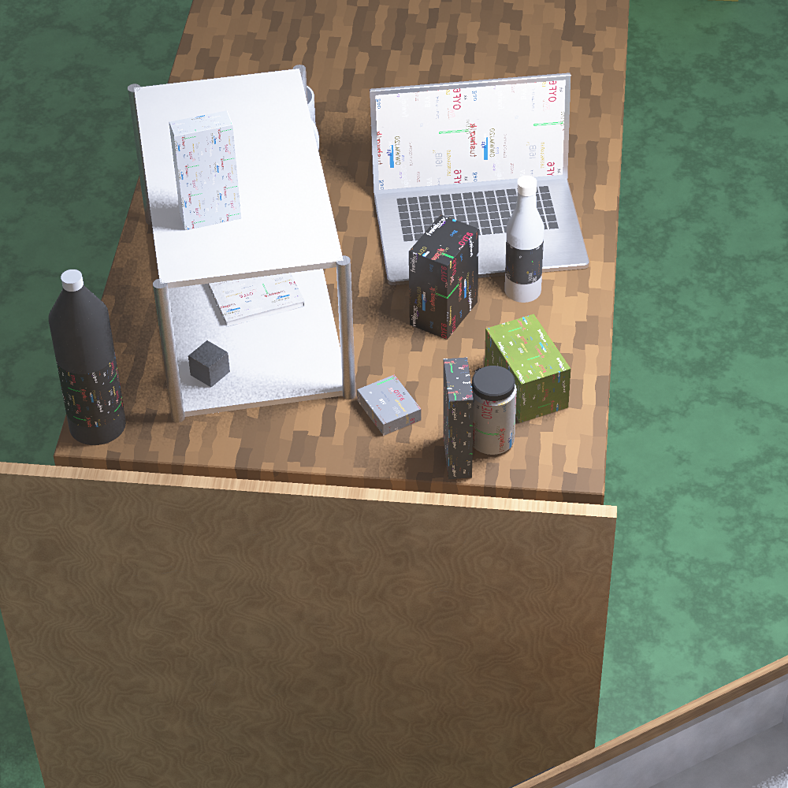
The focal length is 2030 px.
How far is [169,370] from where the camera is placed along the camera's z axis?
3072 mm

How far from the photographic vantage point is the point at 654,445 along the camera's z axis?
3.972 meters

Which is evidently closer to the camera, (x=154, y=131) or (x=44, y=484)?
(x=44, y=484)

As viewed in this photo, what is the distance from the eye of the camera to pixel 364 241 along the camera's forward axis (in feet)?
11.287

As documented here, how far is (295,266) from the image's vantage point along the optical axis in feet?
9.772

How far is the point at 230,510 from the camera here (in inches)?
106.21

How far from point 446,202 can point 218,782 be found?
105.0 centimetres

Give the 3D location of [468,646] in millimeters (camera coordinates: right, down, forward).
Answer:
(104, 354, 2854)

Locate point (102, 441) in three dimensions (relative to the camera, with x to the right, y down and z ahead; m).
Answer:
(-0.446, 0.073, 3.120)

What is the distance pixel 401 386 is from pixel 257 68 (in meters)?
0.899

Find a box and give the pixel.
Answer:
(206, 169)

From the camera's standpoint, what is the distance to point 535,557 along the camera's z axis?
8.854ft

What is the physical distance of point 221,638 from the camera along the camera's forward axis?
2.904m

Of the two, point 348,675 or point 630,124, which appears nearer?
point 348,675

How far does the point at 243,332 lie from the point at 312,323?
112 millimetres

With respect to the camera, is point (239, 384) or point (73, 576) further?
point (239, 384)

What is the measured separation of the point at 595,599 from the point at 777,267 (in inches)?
69.04

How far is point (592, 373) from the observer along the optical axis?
10.543 ft
